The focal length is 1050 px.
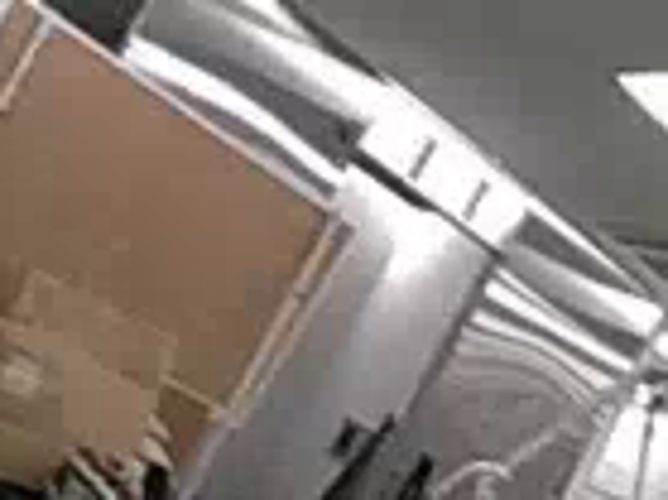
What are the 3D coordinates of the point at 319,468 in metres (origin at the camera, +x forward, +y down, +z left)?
(5.613, 1.199, 0.084)

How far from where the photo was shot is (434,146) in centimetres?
451.9

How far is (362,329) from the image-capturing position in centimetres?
575.5

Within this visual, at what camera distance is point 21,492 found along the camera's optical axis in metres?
1.632

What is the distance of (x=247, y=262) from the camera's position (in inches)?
147.35

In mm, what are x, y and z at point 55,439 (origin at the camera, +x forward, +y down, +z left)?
(1714, 320, 469)

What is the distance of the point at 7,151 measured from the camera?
10.791ft

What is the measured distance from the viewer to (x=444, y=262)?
19.368ft

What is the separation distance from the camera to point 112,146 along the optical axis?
3457 mm

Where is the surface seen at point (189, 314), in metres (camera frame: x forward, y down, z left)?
(3.655, 0.234, 0.510)

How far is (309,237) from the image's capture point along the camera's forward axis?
3.860m

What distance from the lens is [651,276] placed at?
5.937 m
